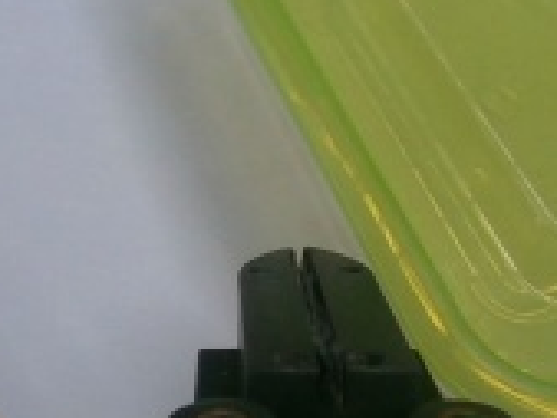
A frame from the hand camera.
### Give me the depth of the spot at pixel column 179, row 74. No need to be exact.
19 cm.

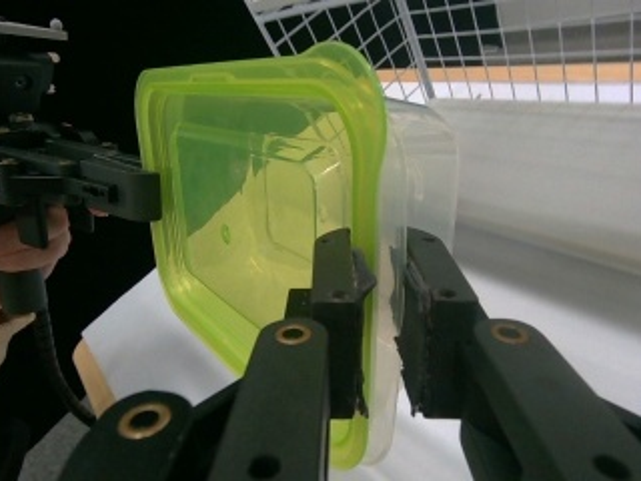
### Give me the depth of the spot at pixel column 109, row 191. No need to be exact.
20 cm.

